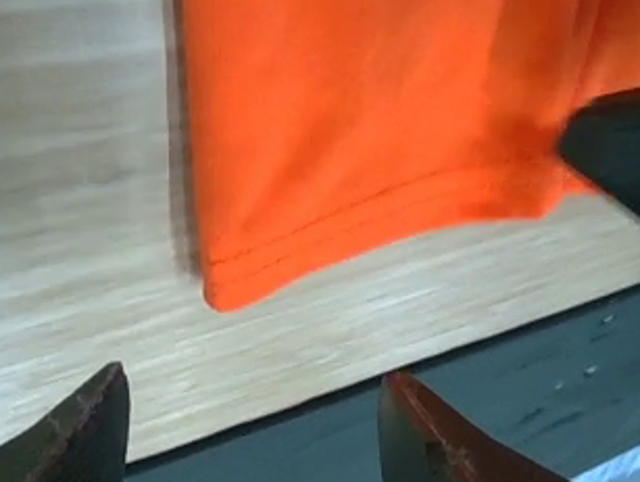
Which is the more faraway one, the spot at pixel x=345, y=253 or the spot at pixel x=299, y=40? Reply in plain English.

That's the spot at pixel x=345, y=253.

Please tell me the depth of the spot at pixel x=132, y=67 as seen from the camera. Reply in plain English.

Maybe 163 mm.

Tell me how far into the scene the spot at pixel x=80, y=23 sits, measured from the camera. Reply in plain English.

Maybe 153 mm.

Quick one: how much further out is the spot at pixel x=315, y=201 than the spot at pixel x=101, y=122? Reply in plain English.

30 mm behind.

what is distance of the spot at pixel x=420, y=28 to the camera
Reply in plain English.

Roughly 189 mm.

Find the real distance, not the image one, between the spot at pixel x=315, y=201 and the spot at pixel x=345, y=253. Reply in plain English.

About 20 mm apart.

